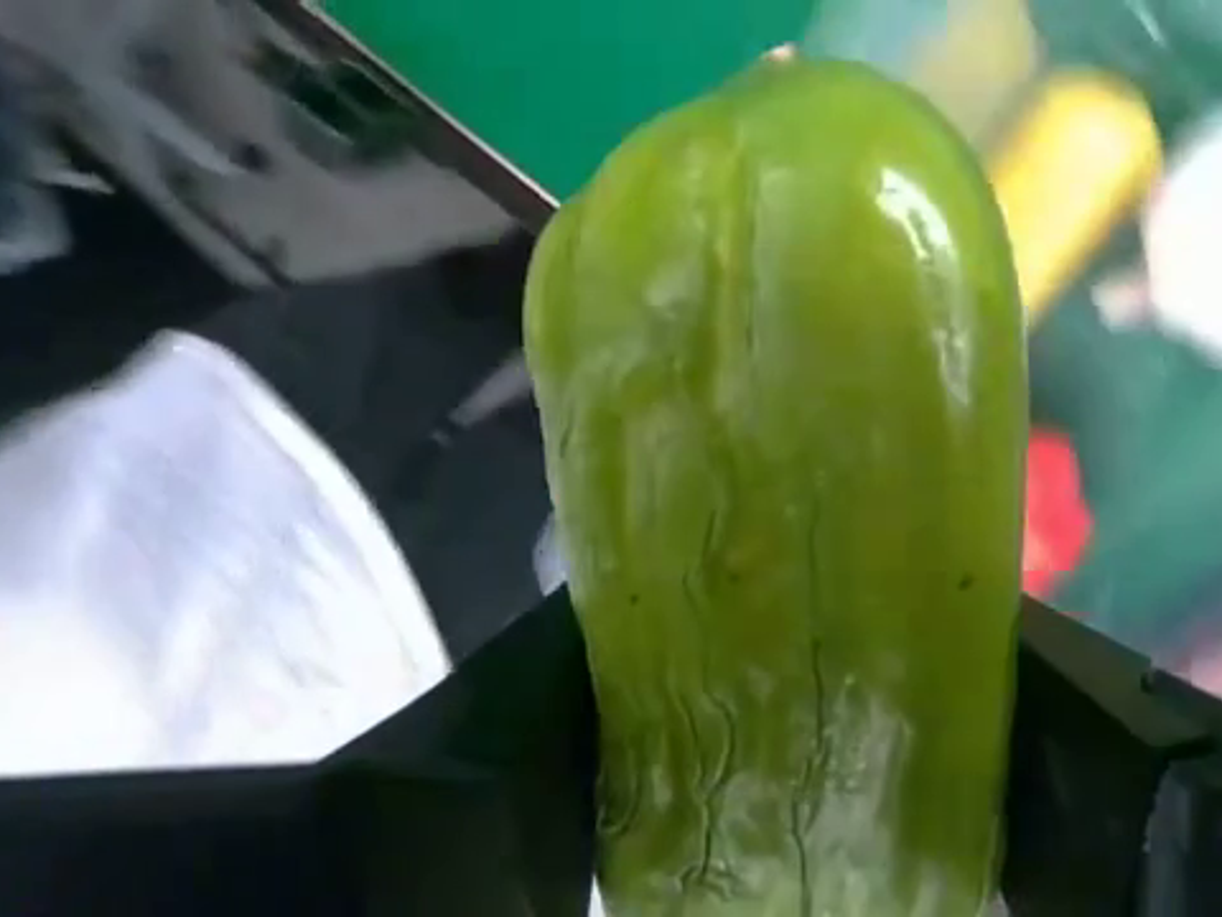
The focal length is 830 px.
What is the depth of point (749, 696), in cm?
7.5
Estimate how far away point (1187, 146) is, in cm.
23.7
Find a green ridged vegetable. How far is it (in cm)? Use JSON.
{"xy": [782, 459], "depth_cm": 7.1}
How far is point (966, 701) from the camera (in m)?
0.075
